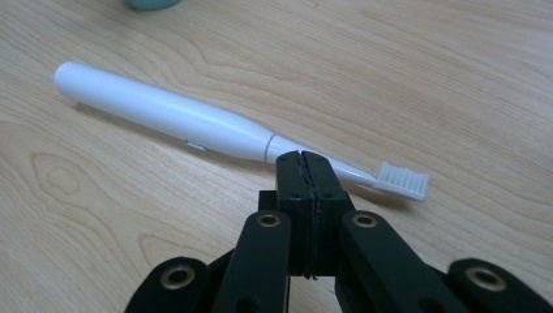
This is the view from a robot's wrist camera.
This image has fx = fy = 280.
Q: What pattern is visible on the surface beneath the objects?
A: The surface displays a light brown wood-grain pattern.
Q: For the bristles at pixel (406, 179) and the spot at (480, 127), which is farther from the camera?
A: spot at (480, 127)
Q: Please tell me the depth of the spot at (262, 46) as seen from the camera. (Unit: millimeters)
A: 212
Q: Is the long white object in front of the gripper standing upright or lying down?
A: Lying down
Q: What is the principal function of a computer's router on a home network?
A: A router directs data between the devices on the home network and the internet.
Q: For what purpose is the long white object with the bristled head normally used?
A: Brushing teeth
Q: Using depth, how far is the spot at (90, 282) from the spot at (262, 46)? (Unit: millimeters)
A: 182
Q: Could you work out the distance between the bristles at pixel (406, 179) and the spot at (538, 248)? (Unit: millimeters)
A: 69
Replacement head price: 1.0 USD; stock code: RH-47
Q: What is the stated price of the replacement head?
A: The stated price of the replacement head is 1.0 USD.
